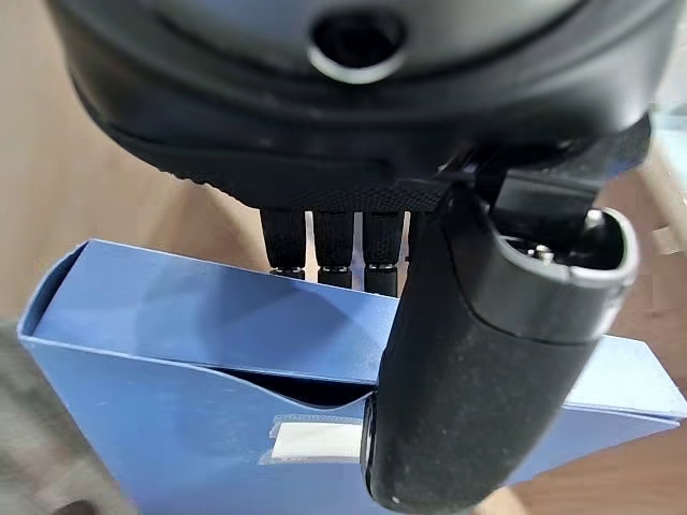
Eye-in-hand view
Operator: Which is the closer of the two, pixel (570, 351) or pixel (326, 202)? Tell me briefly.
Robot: Of pixel (570, 351) and pixel (326, 202), nearest the camera position is pixel (570, 351).
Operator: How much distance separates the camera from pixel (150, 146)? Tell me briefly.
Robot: The range from the camera to pixel (150, 146) is 6.3cm.
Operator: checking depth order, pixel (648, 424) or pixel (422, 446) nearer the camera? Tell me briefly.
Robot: From the camera's viewpoint, the closer of pixel (648, 424) and pixel (422, 446) is pixel (422, 446).
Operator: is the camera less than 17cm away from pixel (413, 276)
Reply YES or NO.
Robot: YES
